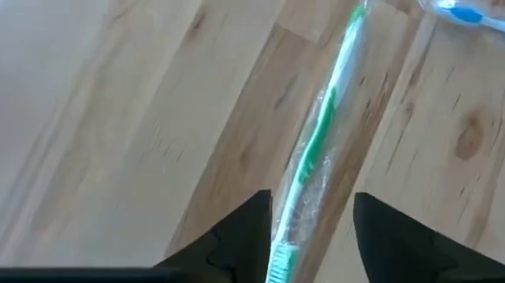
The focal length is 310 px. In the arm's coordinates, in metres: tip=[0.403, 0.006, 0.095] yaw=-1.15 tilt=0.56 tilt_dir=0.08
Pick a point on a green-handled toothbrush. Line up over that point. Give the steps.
Green-handled toothbrush: pixel (284, 250)
Where the gripper would land: (276, 210)
Error right in the picture ≈ 0.005 m
Error up in the picture ≈ -0.023 m
Picture right, in the arm's axes = (cos(yaw), sin(yaw)) = (cos(-1.15), sin(-1.15)) = (0.408, -0.913)
Picture up, in the arm's axes = (-sin(yaw), cos(yaw)) = (0.913, 0.408)
Move = error right * picture right + error up * picture up = 0.005 * (0.408, -0.913) + (-0.023) * (0.913, 0.408) = (-0.019, -0.014) m
Target = tip + move = (0.403, 0.006) + (-0.019, -0.014) = (0.384, -0.008) m
Length of the move = sqrt((-0.019)^2 + (-0.014)^2) = 0.024 m
Already lined up (within 0.02 m)? 0.024 >= 0.02, so no
